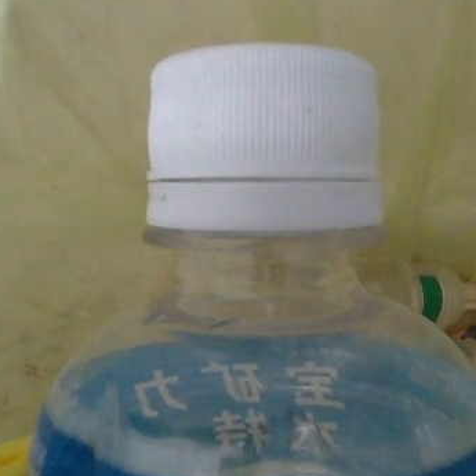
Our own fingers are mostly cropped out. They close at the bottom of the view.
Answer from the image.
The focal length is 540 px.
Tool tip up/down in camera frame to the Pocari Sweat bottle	Up.
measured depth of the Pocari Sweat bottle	5.9 cm.
